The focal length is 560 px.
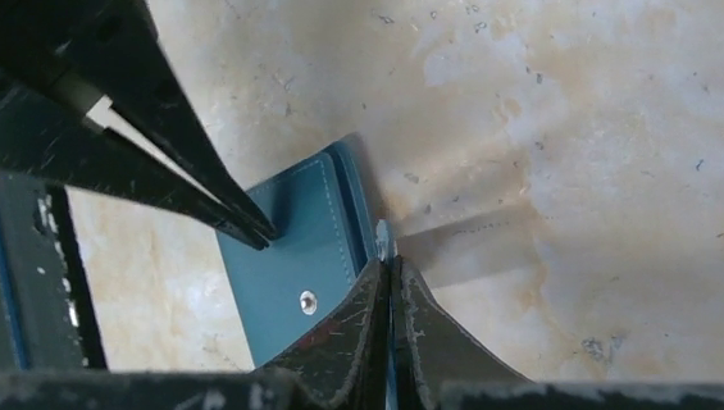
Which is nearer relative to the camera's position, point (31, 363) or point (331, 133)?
point (331, 133)

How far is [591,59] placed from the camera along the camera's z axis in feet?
0.55

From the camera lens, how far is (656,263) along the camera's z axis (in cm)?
16.1

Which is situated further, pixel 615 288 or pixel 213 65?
pixel 213 65

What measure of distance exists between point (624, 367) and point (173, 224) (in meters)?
0.21

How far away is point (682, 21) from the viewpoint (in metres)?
0.15

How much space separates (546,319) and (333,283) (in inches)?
3.09

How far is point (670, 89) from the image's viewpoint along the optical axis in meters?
0.15

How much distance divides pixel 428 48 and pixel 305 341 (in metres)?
0.14

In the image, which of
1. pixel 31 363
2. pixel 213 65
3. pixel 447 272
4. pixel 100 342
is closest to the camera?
pixel 447 272

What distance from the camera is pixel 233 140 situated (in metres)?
0.26

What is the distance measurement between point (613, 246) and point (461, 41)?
86 millimetres

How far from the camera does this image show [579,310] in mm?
174

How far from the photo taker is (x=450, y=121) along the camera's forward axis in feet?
0.64

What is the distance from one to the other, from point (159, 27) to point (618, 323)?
0.25 m

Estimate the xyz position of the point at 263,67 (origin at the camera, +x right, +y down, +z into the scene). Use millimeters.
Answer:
(-43, -60, 245)

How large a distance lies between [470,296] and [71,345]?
0.26 meters

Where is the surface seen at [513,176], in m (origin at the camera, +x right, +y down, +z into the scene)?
(0.051, -0.010, 0.184)

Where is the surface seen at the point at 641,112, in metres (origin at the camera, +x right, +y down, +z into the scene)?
(0.085, -0.028, 0.161)

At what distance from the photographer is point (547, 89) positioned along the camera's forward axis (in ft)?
0.58

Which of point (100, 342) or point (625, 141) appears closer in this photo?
point (625, 141)

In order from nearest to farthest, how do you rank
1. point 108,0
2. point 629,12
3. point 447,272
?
point 108,0, point 629,12, point 447,272

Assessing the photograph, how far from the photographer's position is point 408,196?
0.682 ft
